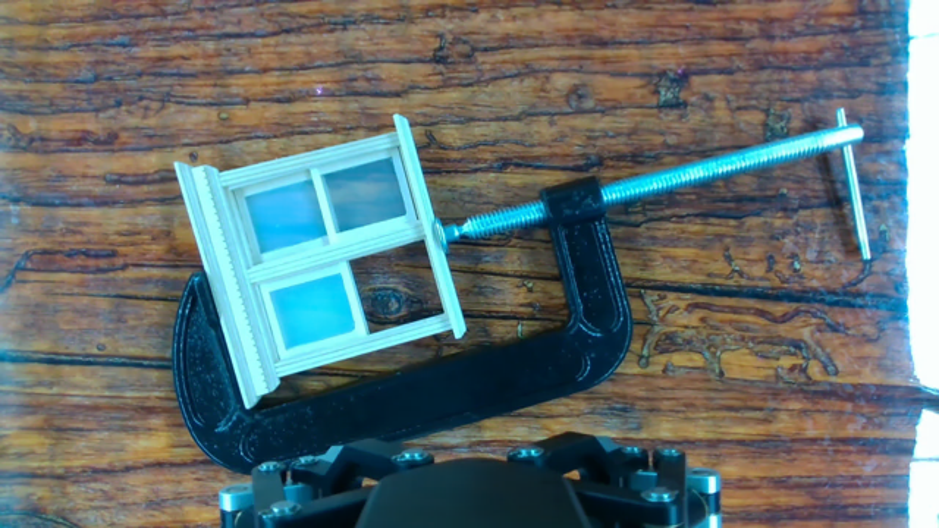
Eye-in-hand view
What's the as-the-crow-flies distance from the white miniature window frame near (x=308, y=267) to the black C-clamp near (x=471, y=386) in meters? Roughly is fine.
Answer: 0.13
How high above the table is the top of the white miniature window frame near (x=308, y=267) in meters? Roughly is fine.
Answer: 0.02
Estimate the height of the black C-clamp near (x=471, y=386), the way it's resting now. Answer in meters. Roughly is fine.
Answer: 0.03
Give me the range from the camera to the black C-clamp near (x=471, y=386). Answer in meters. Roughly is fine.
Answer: 0.43
